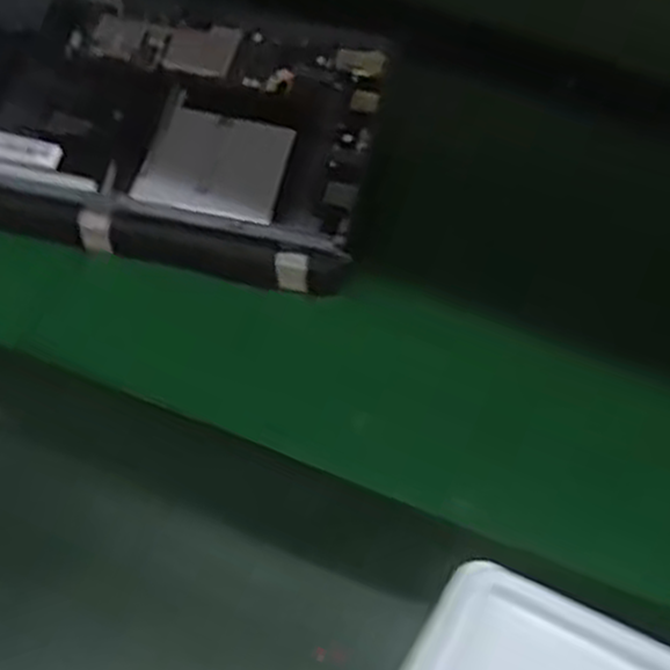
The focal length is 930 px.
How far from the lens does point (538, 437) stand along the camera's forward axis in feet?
1.904

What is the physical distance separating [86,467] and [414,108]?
0.285 metres

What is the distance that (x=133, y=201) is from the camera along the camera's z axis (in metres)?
0.474

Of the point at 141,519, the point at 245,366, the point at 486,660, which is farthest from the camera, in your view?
the point at 245,366

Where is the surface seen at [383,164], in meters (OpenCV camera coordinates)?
(0.028, -0.102, 0.566)

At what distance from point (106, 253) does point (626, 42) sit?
0.329 m

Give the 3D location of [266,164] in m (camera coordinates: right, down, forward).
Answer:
(-0.037, -0.091, 0.498)

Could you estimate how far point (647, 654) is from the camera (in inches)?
14.59

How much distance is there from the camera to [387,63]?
55.0 centimetres

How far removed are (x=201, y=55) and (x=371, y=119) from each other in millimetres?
109

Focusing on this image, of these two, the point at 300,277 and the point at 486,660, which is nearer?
the point at 486,660

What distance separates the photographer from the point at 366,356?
57.2 cm

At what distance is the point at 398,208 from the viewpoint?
570mm

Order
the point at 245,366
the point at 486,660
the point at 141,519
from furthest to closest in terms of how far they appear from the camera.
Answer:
1. the point at 245,366
2. the point at 141,519
3. the point at 486,660

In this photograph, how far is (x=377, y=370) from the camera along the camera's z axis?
0.574 metres

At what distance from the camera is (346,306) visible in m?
0.567

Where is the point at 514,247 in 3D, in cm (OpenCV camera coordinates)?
(11.0, -5.4, 58.4)

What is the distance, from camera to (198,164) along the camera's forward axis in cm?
49.6

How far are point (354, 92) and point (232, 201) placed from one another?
0.346 ft

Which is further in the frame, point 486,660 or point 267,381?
point 267,381

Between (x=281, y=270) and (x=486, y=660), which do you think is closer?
(x=486, y=660)

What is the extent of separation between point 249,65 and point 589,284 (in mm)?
245

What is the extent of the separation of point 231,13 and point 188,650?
0.366 meters
